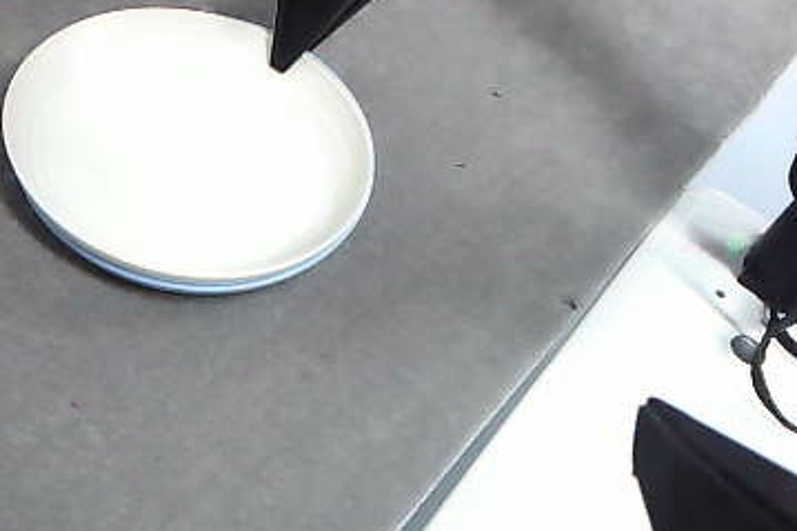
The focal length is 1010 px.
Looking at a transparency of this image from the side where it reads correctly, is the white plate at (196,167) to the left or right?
left
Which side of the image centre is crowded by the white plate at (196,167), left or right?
left
